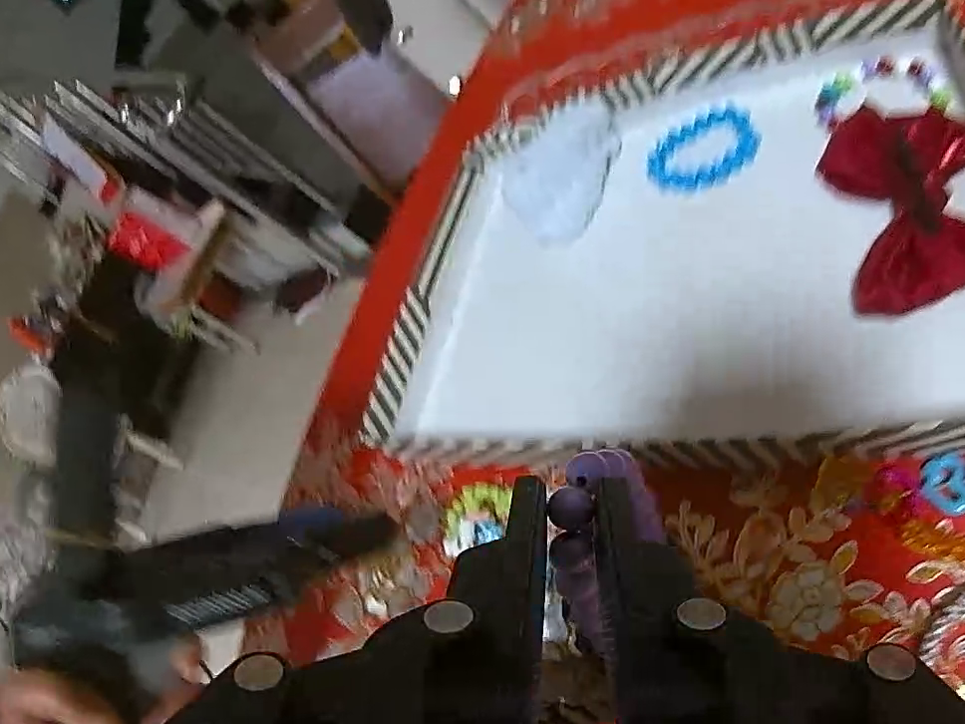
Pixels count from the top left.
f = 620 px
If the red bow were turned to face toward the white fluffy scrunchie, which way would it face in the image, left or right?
left

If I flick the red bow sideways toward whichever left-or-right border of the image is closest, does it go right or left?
right

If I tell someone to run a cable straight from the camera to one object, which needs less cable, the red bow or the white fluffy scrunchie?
the red bow

